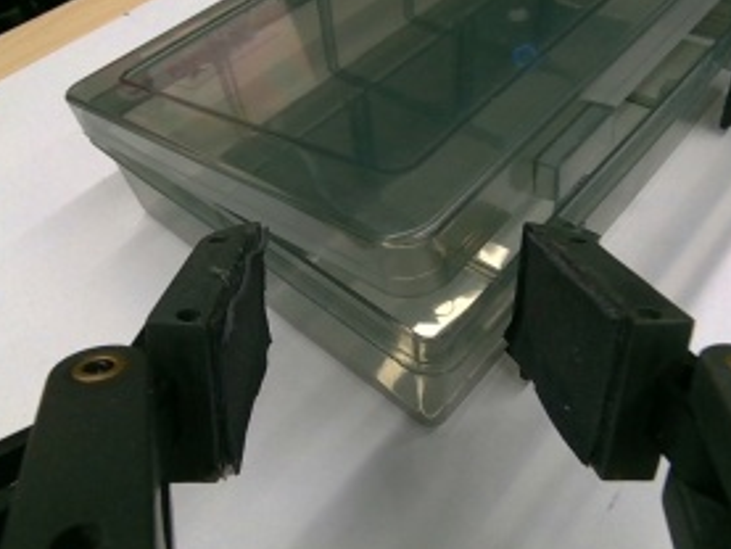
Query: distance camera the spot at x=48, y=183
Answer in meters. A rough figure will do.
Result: 0.21 m
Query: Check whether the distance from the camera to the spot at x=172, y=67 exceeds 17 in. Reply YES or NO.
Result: NO
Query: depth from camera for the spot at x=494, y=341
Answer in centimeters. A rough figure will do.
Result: 13 cm
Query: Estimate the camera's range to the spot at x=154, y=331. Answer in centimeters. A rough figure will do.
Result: 7 cm
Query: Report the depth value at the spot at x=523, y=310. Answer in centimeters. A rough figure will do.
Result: 10 cm
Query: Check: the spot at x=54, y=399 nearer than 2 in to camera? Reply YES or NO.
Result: NO
